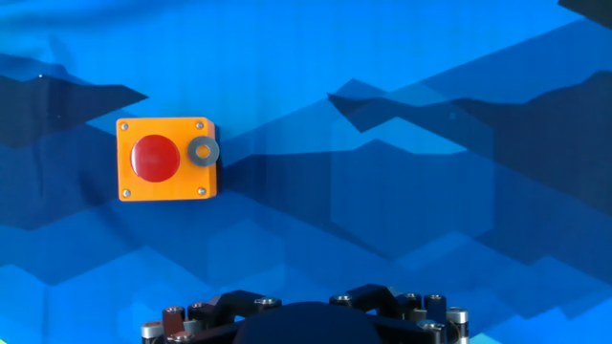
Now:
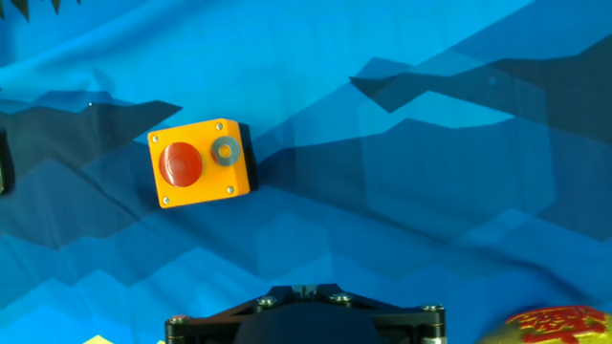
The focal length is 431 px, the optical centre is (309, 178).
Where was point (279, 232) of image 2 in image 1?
[239, 236]
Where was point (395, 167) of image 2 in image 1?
[360, 184]
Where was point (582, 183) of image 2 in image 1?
[516, 216]
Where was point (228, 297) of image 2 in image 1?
[175, 300]
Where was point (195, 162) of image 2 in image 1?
[172, 159]
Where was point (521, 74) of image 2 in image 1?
[477, 114]
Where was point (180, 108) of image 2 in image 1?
[145, 97]
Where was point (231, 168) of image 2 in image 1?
[207, 169]
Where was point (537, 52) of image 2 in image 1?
[493, 97]
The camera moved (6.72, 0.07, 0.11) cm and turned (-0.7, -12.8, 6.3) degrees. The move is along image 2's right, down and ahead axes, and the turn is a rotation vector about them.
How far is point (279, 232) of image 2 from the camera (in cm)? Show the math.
Same point in image 1: (239, 236)
Lens distortion: small
With the camera's turn undone = (239, 236) rotated by (0.7, 12.8, -6.3) degrees = (342, 232)
Disparity in x = 342 − 279 = 63 px
Pixels from centre = 342 − 309 = 33 px
Depth = (focal length × move right − pixels from centre × move ahead) / disparity = (431 × 6.72 − 33 × 0.11) / 63 = (2896.32 − 3.63) / 63 = 2892.69 / 63 = 45.9 cm
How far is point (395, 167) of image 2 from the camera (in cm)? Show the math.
Same point in image 1: (360, 184)
Lens distortion: small
With the camera's turn undone = (360, 184) rotated by (0.7, 12.8, -6.3) degrees = (462, 167)
Disparity in x = 462 − 395 = 67 px
Pixels from centre = 462 − 309 = 153 px
Depth = (focal length × move right − pixels from centre × move ahead) / disparity = (431 × 6.72 − 153 × 0.11) / 67 = (2896.32 − 16.83) / 67 = 2879.49 / 67 = 43.0 cm
